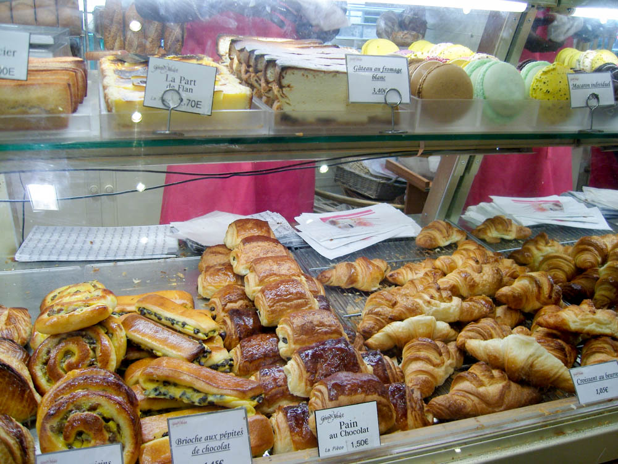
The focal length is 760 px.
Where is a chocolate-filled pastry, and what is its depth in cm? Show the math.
Position in the image: (199, 385)
Opposite edges: (141, 375), (262, 397)
Size in pixels = √((262 - 141)² + (397 - 375)²) = 123 px
True size ≈ 14.3 cm
Distance = focal length × true size / size in pixels = 760 × 14.3 / 123 = 88.4 cm
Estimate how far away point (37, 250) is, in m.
1.265
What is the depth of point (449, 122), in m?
1.043
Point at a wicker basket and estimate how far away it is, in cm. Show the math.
Position in the image: (368, 182)
Opposite edges: (335, 171), (402, 193)
Size in pixels = √((402 - 335)² + (193 - 171)²) = 71 px
True size ≈ 19.4 cm
Distance = focal length × true size / size in pixels = 760 × 19.4 / 71 = 207.7 cm
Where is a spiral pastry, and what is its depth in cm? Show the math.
Position in the image: (70, 355)
Opposite edges: (29, 370), (110, 341)
Size in pixels = √((110 - 29)² + (370 - 341)²) = 86 px
True size ≈ 10.4 cm
Distance = focal length × true size / size in pixels = 760 × 10.4 / 86 = 91.9 cm
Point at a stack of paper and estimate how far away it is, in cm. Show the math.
Position in the image: (539, 212)
Opposite edges: (468, 208), (602, 216)
Size in pixels = √((602 - 468)² + (216 - 208)²) = 134 px
True size ≈ 27.8 cm
Distance = focal length × true size / size in pixels = 760 × 27.8 / 134 = 157.7 cm
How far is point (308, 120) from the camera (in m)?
0.982
